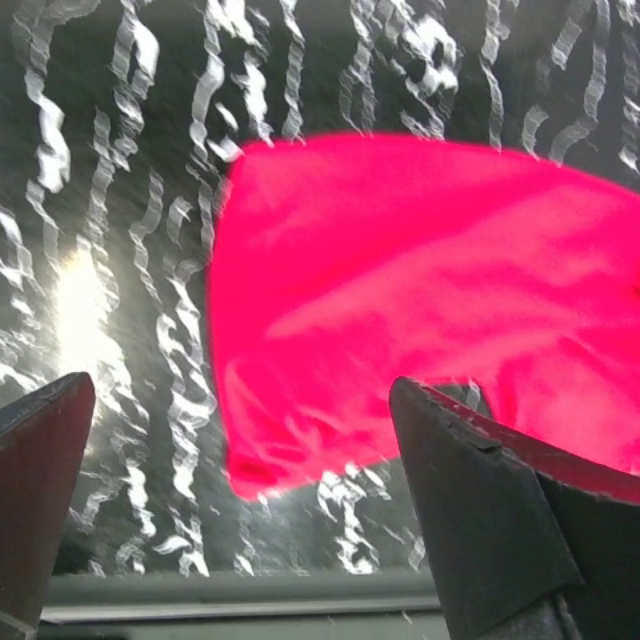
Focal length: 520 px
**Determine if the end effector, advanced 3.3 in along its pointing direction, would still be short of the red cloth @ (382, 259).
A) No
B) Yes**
B) Yes

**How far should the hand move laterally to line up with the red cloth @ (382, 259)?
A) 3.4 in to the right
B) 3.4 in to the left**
A) 3.4 in to the right

